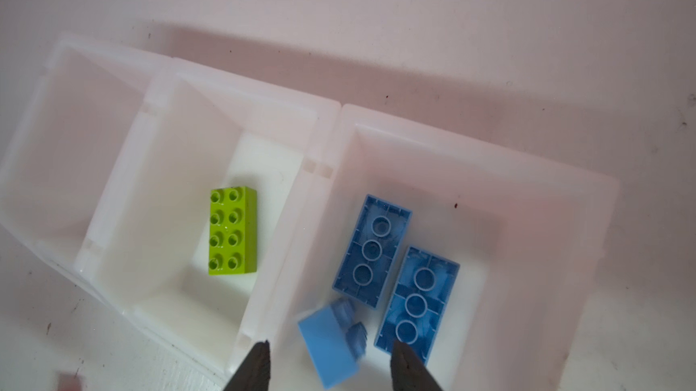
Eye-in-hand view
**If the lime green lego at (233, 201) is nudged a bit to the left in the camera view, does the horizontal gap between it and the blue lego at (429, 272) shrink?**
No.

**If a person looks straight into the lens, is the blue lego at (429, 272) on their left side relative to the lime green lego at (233, 201)?**
Yes.

